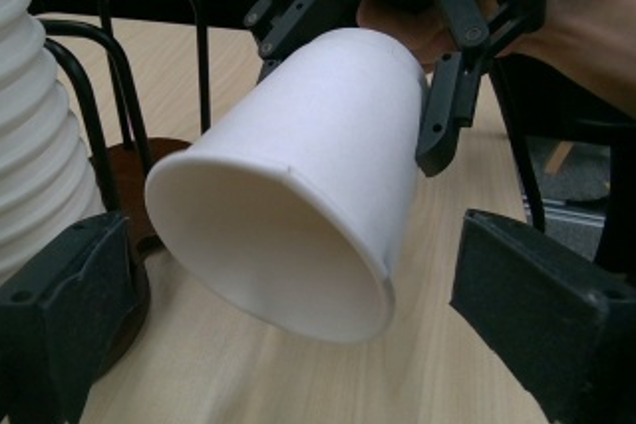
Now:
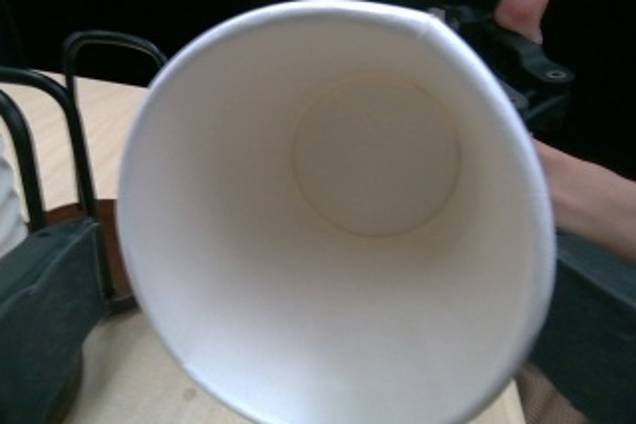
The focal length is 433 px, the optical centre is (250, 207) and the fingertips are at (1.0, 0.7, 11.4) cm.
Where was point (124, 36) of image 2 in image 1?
out of view
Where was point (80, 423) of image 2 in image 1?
[154, 331]
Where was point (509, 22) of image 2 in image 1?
out of view
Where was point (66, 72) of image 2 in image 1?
[102, 14]
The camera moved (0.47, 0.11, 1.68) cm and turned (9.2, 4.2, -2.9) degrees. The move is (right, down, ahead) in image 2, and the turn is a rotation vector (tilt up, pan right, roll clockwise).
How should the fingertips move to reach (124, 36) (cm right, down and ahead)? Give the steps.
In image 1: out of view, so can't triangulate
Depth ~ 24.0 cm
Right of the camera = (x - centre x) * depth / focal length = (124 - 250) * 24.0 / 433 = -7.0 cm
Down from the camera = (y - centre y) * depth / focal length = (36 - 207) * 24.0 / 433 = -9.5 cm
From the fingertips = (right, down, depth) - fingertips = (-7.0, -9.5, 24.0) - (1.0, 0.7, 11.4) = (-8.0, -10.2, 12.6) cm
Between the fingers? no
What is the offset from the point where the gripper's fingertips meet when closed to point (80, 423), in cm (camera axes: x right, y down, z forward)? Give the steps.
In image 1: (154, 331)
Lens distortion: small
Without the rotation = (154, 331) rotated by (-9.2, -4.2, 2.9) degrees = (104, 408)
Disparity in x = 104 - 80 = 24 px
Pixels from centre = 104 - 250 = -146 px
Depth = (focal length * move right - pixels from centre * move ahead) / disparity = (433 * 0.47 - (-146) * 1.68) / 24 = (203.51 - (-245.28)) / 24 = 448.79 / 24 = 18.7 cm
Right of the camera = (x - centre x) * depth / focal length = (80 - 250) * 18.7 / 433 = -7.3 cm
Down from the camera = (y - centre y) * depth / focal length = (423 - 207) * 18.7 / 433 = 9.3 cm
From the fingertips = (right, down, depth) - fingertips = (-7.3, 9.3, 18.7) - (1.0, 0.7, 11.4) = (-8.3, 8.6, 7.3) cm
Between the fingers? no
